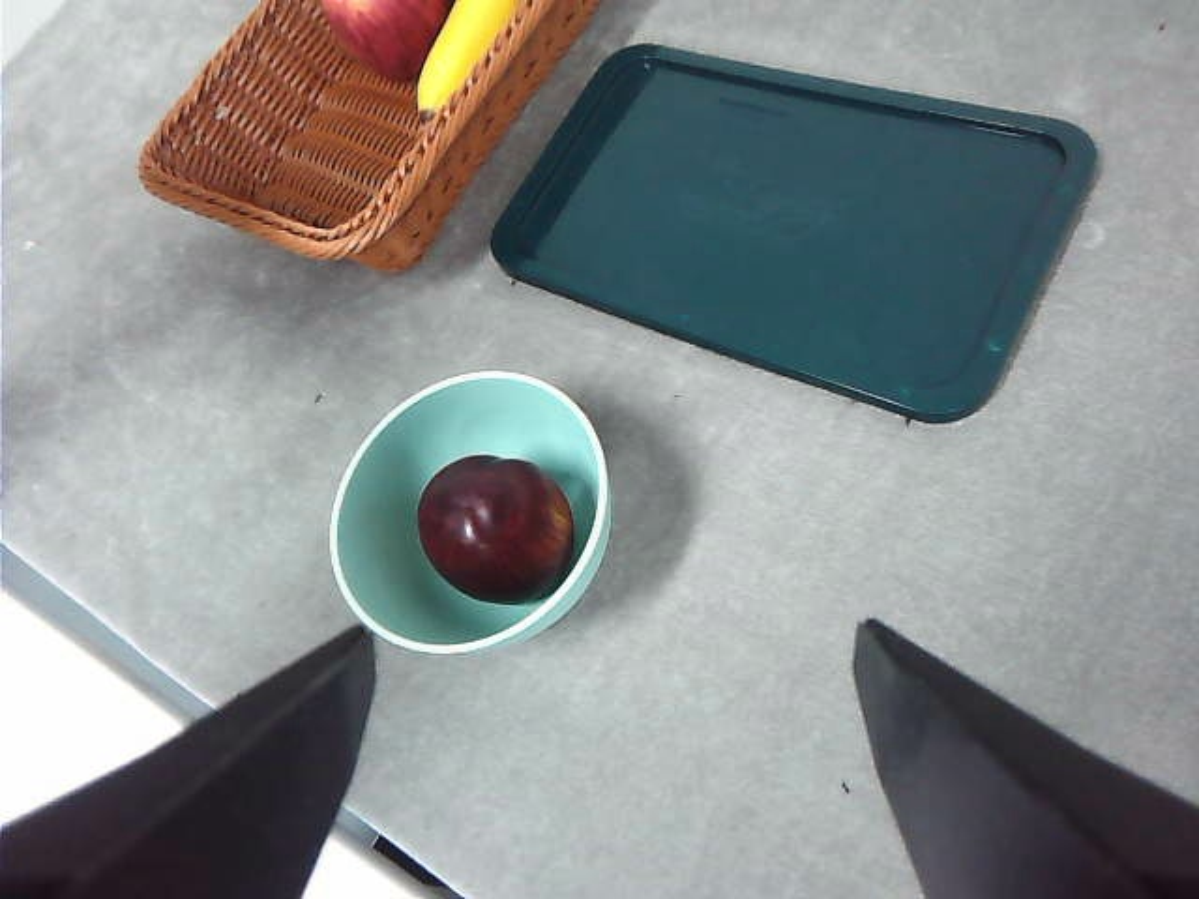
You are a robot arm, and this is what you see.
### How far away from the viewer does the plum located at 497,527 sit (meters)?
0.326 meters from the camera.

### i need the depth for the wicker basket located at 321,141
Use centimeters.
The camera is 53.3 centimeters from the wicker basket located at 321,141.

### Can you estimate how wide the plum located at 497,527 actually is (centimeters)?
Approximately 6.4 centimeters.

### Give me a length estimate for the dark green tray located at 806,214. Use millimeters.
That's around 271 millimeters.

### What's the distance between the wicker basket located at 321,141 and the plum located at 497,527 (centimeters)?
Approximately 33.5 centimeters.

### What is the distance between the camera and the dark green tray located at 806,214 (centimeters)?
It's about 41.4 centimeters away.

